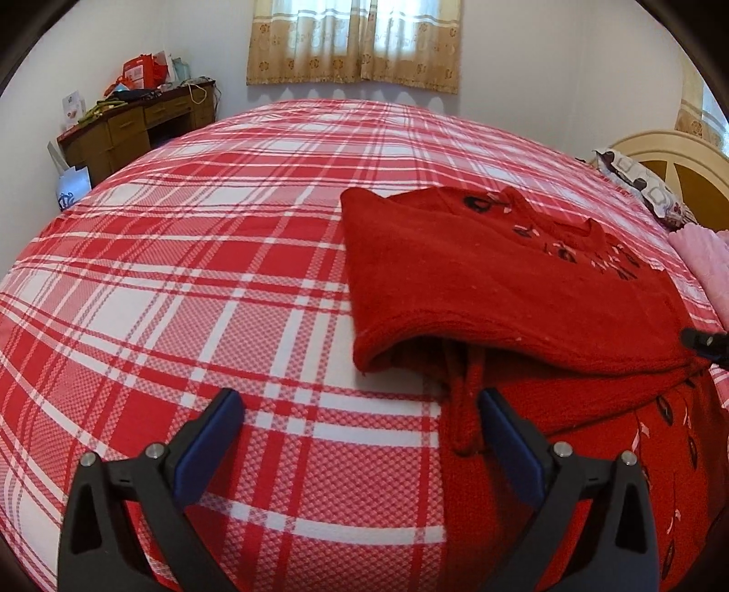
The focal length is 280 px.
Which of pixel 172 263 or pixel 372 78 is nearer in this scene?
pixel 172 263

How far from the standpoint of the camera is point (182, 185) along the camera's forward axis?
25.4cm

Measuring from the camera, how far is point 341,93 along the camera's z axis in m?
1.54

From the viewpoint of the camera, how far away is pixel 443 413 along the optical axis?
0.11 meters

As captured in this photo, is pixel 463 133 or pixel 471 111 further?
pixel 471 111

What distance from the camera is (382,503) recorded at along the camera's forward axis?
0.273 feet

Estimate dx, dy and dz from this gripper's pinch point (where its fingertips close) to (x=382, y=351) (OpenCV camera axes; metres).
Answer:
(0.010, -0.019, -0.024)

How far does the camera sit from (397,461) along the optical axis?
0.10m

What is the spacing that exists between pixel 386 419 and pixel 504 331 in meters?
0.06

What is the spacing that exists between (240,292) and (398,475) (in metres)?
0.13

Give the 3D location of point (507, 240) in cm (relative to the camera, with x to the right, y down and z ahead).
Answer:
(11.3, -5.2, 18.3)

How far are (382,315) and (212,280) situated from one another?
113 mm

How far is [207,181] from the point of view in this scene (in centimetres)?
26.0

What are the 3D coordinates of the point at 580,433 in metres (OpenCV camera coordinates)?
(0.108, 0.060, 0.092)

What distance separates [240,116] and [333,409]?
2.899 ft

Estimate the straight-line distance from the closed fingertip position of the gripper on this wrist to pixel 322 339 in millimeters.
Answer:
26

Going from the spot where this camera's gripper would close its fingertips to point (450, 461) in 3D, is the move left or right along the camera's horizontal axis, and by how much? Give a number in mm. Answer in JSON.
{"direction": "right", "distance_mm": 37}

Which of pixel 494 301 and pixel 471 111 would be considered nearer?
pixel 494 301

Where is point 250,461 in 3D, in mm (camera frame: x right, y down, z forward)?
(-41, 58, 90)

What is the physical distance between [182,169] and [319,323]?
319 mm

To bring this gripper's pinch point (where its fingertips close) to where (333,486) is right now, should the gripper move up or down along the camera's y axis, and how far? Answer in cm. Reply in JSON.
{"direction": "down", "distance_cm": 3.0}

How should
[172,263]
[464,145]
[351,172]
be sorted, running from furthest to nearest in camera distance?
[464,145], [351,172], [172,263]

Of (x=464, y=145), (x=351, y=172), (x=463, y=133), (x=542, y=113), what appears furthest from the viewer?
(x=542, y=113)

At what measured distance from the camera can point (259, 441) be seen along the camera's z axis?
96 millimetres

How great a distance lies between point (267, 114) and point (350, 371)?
2.591 ft

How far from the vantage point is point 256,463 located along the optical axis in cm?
9.0

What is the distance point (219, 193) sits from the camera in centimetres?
24.1
